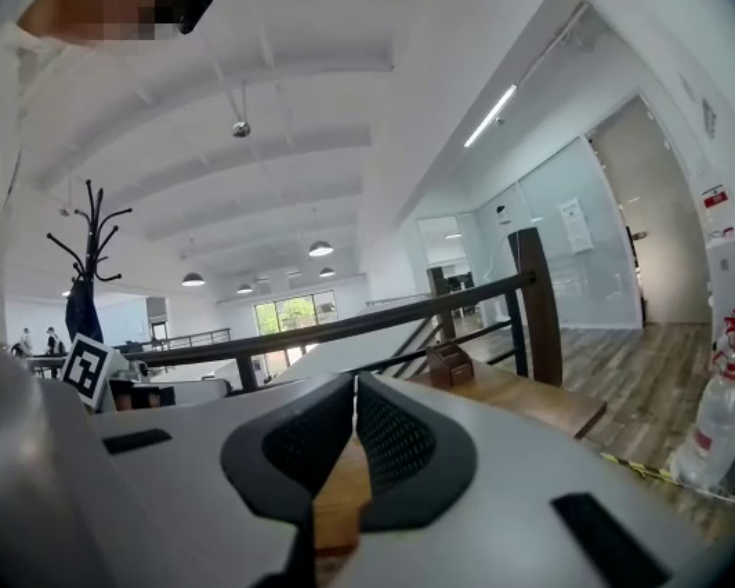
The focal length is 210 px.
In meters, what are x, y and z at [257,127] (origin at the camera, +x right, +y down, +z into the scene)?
(-1.572, -2.343, 2.203)

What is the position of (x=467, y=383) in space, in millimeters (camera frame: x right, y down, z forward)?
(355, 322, 685)

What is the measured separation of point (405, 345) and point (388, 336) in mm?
233

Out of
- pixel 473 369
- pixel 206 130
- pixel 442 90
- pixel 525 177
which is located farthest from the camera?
pixel 525 177

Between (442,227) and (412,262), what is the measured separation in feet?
4.134

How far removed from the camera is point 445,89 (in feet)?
3.659

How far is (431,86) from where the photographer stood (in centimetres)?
123.3

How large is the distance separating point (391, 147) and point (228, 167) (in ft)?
8.731

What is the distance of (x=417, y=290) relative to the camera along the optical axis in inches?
140.77

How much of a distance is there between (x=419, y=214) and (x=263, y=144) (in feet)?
9.840

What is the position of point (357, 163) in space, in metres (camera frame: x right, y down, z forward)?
(-0.199, -2.606, 3.684)

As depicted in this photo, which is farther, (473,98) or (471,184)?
(471,184)

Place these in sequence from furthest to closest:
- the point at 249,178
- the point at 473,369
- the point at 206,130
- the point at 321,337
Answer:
the point at 249,178 → the point at 206,130 → the point at 321,337 → the point at 473,369

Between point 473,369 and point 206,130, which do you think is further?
point 206,130

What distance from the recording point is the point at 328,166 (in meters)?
3.536

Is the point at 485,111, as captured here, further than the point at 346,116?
No

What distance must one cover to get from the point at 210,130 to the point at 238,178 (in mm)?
1227

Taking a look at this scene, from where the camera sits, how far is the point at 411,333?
101.23 inches

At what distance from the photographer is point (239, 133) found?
1475 millimetres

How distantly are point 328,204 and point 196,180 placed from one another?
287.6 centimetres

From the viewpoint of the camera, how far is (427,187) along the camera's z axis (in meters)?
2.174

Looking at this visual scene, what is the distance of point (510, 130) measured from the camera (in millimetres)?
2274

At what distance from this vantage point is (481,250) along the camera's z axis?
3845 millimetres
